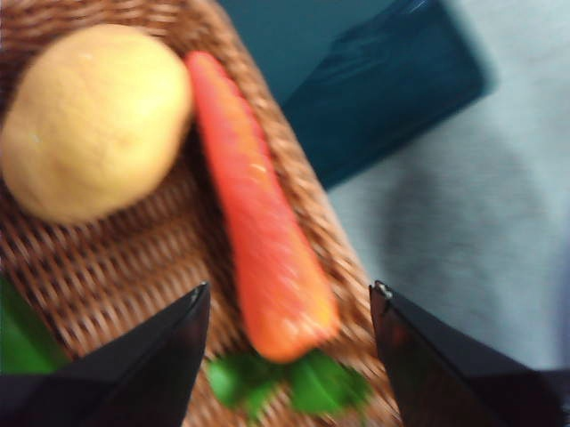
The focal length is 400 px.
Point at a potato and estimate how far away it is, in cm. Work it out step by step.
Location: (93, 121)
Edges: (55, 223), (135, 27)
Size in the image = √((135 - 55)² + (223 - 27)²) = 212 px
True size ≈ 9.2 cm
Depth = focal length · true size / size in the image = 400 · 9.2 / 212 = 17.4 cm
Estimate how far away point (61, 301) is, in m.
0.188
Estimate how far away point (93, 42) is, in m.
0.169
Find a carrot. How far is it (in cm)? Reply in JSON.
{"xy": [264, 241], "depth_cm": 18.4}
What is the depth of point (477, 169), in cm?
33.2
